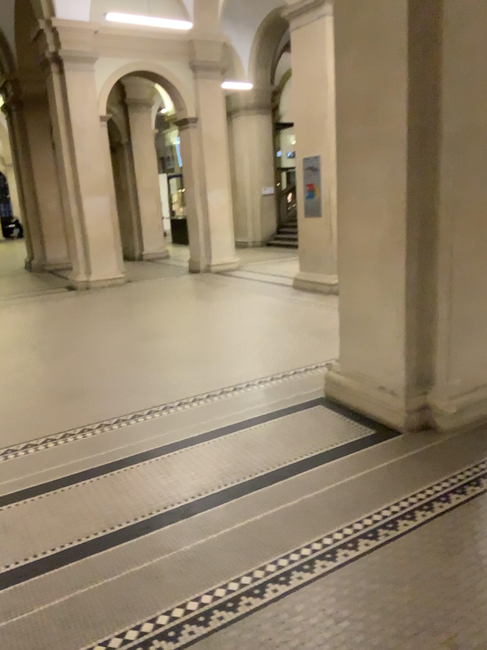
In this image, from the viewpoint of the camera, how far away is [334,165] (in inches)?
146

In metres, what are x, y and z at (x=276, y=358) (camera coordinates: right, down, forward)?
(0.32, 0.38, 5.00)

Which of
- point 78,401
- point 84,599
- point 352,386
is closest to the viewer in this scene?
point 84,599

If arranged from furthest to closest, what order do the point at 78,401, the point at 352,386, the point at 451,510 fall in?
the point at 78,401
the point at 352,386
the point at 451,510

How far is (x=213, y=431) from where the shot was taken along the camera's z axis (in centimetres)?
361

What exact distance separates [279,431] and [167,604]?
1610 millimetres

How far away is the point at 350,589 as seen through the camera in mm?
2102

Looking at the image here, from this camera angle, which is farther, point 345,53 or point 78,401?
point 78,401

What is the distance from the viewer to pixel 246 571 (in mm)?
2236

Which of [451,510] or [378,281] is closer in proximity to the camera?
[451,510]

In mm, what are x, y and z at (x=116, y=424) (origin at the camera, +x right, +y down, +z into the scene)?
(-903, 762, 3832)

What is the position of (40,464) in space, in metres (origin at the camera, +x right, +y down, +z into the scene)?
(-1.24, 0.90, 3.29)

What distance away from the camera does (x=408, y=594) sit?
206cm

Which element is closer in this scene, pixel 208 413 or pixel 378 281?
pixel 378 281

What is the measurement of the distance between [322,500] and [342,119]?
243cm

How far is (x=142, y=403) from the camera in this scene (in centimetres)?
417

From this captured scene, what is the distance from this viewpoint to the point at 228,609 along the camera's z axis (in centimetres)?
203

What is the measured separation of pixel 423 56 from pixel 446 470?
2.38 m

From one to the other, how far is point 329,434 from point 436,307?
106cm

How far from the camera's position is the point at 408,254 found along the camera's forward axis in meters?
3.30

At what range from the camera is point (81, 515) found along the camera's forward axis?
2.72m

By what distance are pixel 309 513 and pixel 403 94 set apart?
2.43 metres

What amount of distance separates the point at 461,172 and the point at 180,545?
2571 millimetres
